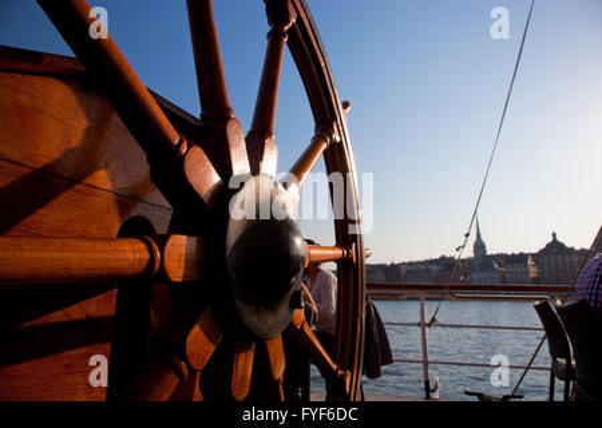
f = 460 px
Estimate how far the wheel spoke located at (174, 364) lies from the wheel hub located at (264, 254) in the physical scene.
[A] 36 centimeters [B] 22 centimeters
[B]
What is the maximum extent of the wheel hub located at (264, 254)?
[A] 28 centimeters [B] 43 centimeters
[A]
